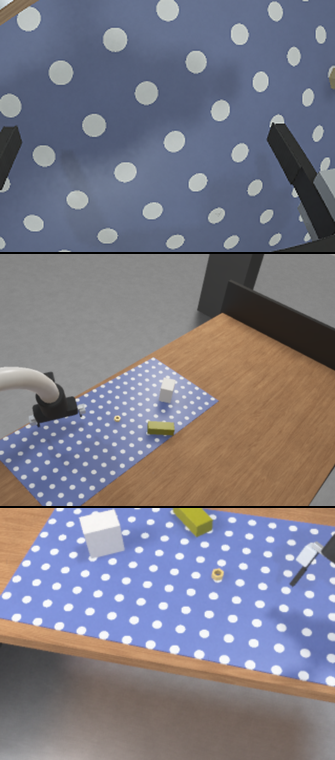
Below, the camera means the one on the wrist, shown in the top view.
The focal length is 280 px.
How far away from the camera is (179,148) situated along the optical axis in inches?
6.42

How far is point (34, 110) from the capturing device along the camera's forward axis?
0.133 m

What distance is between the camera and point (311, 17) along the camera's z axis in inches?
6.69

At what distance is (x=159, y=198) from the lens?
0.552ft

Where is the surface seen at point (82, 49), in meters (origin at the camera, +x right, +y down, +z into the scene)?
(-0.043, -0.039, 0.133)

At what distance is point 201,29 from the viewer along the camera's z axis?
0.487 ft

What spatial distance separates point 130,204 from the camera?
6.44 inches

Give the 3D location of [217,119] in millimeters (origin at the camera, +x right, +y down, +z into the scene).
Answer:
(30, -4, 165)

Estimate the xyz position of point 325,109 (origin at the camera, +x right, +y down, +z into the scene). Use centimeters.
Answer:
(12.5, -0.9, 19.4)

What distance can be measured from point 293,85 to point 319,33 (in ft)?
0.152

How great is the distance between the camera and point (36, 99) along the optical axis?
0.132 m

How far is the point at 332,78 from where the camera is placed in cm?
18.4

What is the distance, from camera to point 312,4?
0.168 metres
